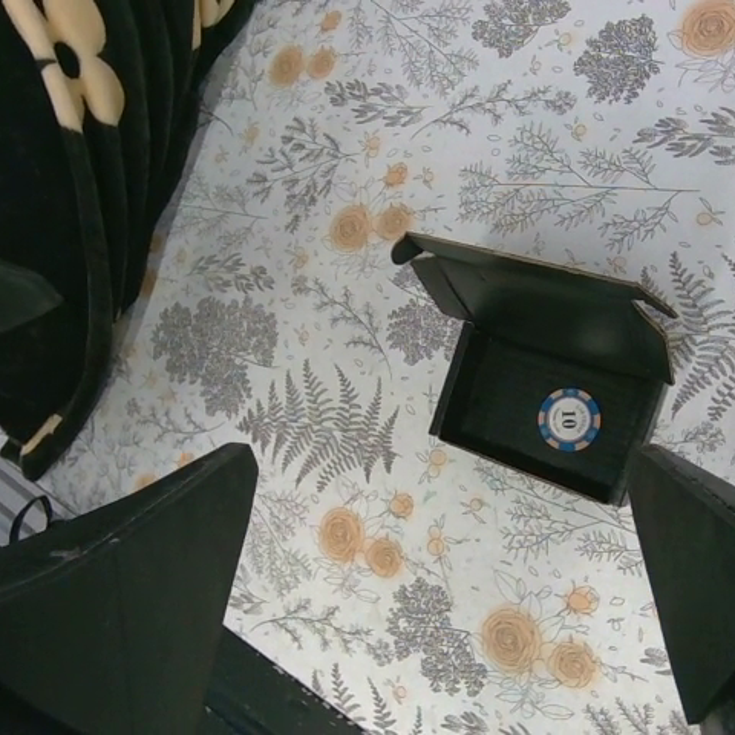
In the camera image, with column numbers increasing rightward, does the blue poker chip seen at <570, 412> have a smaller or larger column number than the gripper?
larger
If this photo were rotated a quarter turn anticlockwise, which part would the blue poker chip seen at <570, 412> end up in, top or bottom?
top
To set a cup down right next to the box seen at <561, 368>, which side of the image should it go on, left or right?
right
